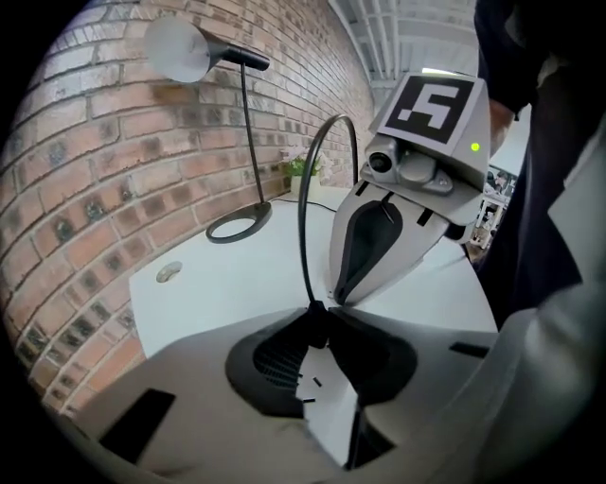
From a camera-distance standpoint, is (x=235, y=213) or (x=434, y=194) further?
(x=235, y=213)

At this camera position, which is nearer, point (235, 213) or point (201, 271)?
point (201, 271)

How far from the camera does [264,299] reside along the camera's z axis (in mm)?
163

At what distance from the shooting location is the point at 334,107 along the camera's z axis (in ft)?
2.667

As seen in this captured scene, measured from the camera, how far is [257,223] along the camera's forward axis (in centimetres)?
31.4

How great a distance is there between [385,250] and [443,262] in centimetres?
22.3

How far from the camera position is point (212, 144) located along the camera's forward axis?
0.920ft

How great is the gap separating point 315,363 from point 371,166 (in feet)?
0.547

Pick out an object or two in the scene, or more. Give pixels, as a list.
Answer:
- white power strip (329, 406)

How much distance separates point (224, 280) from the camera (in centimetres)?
18.7

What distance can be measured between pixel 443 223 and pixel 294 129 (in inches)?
26.69

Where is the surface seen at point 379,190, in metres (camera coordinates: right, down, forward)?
(0.055, -0.040, 0.113)

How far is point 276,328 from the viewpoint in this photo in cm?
6.9

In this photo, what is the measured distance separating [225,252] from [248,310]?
144 mm

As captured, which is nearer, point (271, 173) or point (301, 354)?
point (301, 354)

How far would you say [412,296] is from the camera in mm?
159

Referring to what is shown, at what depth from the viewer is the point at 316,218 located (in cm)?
36.6

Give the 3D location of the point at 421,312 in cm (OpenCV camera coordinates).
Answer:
(12.8, 9.2, 13.6)
